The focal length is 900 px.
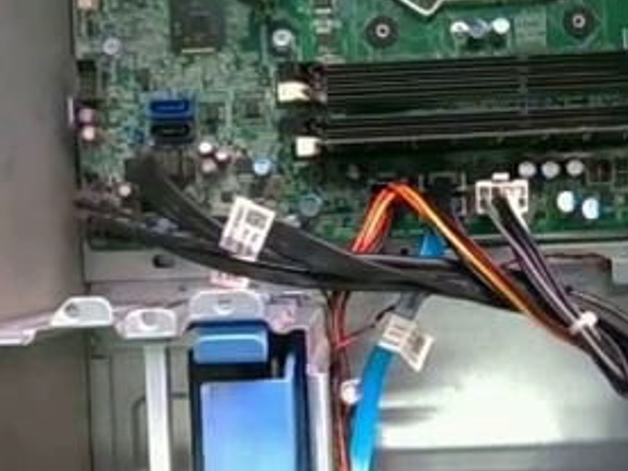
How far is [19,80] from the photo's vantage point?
0.294m

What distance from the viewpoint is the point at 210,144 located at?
13.37 inches

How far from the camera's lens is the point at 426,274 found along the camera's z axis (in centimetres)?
29.2

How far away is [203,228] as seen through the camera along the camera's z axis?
0.942 ft

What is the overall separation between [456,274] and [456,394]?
0.083 meters

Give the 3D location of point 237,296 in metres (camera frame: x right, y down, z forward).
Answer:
(-0.018, 0.014, 0.210)

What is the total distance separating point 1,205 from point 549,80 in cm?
20.0

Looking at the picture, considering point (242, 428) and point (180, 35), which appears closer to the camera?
point (242, 428)

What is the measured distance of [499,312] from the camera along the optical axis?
36.1 cm

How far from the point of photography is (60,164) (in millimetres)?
333

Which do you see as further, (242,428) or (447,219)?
(447,219)

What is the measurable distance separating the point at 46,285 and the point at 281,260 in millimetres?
84

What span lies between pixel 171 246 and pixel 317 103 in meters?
0.082

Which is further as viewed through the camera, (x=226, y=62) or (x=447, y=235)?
(x=226, y=62)

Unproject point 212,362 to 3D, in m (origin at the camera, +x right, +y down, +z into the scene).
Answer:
(-0.024, 0.030, 0.213)

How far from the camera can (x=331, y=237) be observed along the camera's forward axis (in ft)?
1.138

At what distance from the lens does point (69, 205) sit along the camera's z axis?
341mm

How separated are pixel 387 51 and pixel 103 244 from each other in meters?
0.132

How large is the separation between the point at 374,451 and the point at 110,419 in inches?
4.25

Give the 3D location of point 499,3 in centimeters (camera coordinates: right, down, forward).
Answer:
(7.1, -8.8, 34.5)

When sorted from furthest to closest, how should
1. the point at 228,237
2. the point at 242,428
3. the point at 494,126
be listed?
the point at 494,126
the point at 228,237
the point at 242,428

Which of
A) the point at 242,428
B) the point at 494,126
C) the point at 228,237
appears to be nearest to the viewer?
the point at 242,428

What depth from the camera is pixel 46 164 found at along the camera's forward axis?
0.315 metres
